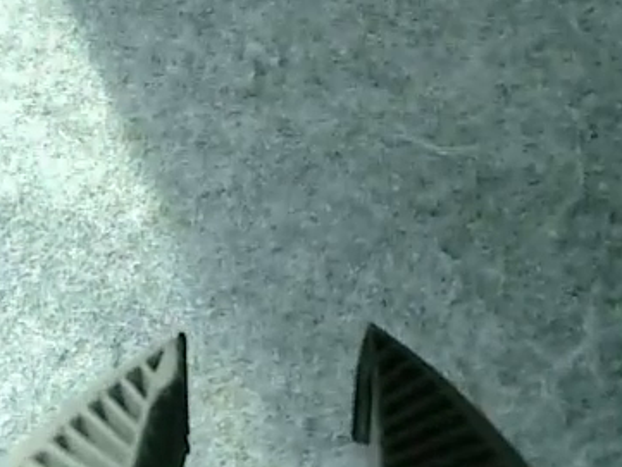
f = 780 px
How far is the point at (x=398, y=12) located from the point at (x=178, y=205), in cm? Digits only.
9.3
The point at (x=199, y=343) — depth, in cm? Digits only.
24.1
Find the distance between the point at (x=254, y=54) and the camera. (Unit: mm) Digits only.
254
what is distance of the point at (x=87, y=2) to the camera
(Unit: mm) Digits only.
262
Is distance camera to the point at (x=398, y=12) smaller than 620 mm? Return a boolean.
true
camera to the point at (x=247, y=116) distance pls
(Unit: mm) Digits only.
251
